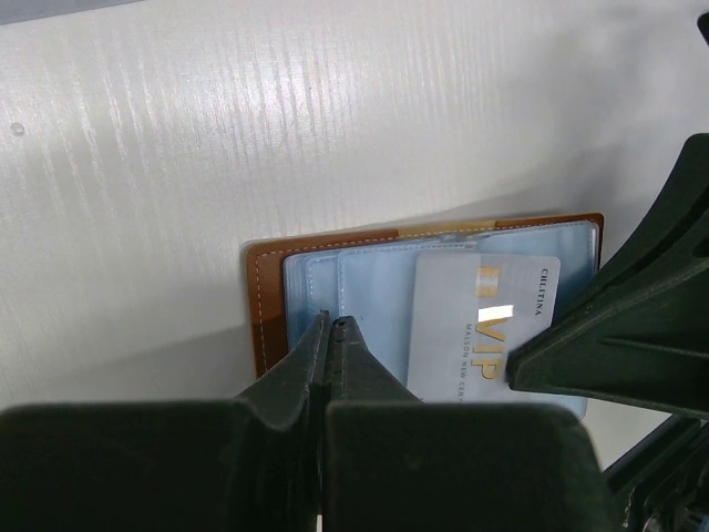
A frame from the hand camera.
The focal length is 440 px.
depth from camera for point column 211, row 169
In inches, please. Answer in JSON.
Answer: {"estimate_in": 5.2}
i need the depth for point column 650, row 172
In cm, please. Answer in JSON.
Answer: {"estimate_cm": 25.7}
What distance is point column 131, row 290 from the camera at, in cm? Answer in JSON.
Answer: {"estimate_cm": 12.6}
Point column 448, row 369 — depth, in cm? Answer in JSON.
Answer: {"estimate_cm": 16.5}
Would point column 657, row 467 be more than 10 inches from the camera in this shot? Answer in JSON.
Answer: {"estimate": true}
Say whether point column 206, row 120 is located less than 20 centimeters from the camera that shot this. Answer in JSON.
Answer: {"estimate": true}
